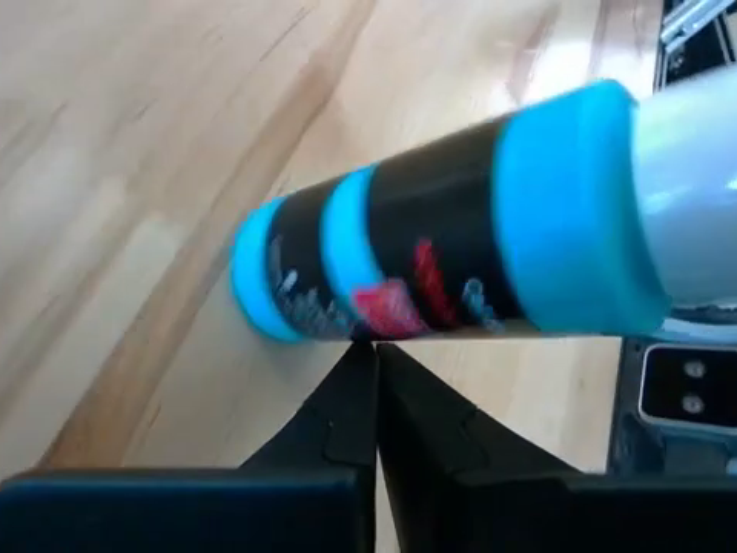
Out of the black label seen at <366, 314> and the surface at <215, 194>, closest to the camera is the black label seen at <366, 314>.
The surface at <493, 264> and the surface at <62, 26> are nine centimetres apart.
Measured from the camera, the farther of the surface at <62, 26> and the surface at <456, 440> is the surface at <62, 26>.
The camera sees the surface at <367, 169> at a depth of nine centimetres.
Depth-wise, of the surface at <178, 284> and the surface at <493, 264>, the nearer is the surface at <493, 264>.
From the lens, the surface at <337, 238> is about eight centimetres away.
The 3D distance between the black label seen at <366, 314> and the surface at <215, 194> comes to five centimetres.
